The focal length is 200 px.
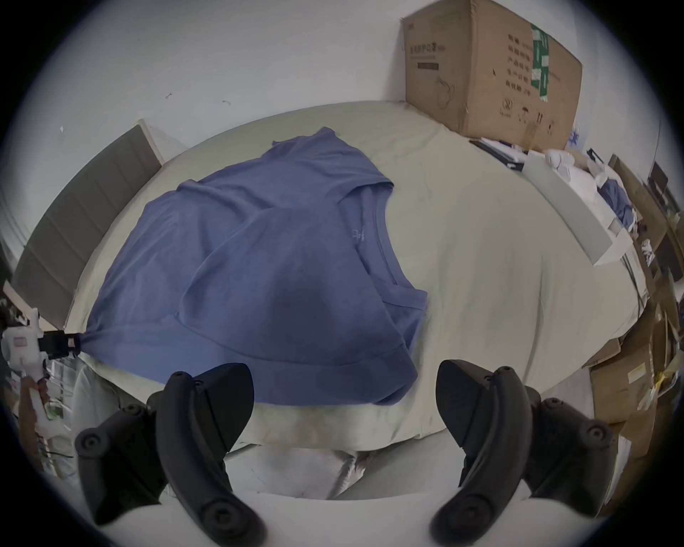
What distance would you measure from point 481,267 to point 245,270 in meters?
0.26

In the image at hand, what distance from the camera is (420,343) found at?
0.15 meters

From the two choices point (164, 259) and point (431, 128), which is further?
point (431, 128)

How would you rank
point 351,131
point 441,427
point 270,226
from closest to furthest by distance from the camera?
point 441,427, point 270,226, point 351,131

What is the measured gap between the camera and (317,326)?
0.16m

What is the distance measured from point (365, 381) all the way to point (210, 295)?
0.18m

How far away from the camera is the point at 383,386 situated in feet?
0.44

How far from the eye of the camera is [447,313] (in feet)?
0.54

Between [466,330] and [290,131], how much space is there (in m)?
0.67

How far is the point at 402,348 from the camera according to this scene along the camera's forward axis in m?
0.15

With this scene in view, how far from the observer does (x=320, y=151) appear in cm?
36.7

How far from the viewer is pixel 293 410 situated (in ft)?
0.44

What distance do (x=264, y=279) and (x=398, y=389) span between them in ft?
0.51

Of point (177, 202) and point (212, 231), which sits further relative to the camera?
point (177, 202)

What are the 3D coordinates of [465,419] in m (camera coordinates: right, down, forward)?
(0.062, 0.072, 0.071)

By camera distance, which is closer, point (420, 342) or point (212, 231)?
point (420, 342)

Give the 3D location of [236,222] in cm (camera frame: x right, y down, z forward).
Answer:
(-15.3, -7.5, 26.3)

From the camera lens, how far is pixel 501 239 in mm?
206

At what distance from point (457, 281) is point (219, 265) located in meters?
0.26

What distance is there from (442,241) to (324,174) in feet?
0.70

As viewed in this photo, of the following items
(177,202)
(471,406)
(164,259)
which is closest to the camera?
(471,406)

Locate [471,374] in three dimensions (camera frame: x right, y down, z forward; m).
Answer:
(0.066, 0.051, 0.081)

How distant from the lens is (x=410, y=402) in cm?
13.0
